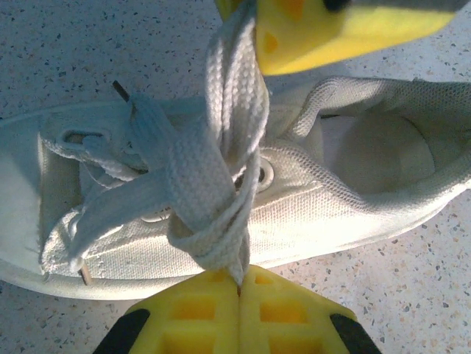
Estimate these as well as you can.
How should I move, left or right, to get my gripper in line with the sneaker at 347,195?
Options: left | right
right
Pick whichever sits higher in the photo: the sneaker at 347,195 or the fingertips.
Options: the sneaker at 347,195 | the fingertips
the sneaker at 347,195
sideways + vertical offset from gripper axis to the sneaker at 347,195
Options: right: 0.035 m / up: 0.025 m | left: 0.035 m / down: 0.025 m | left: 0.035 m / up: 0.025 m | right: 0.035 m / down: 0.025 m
right: 0.035 m / up: 0.025 m
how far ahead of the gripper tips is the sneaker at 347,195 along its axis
0.014 m
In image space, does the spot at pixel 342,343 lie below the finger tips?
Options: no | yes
yes
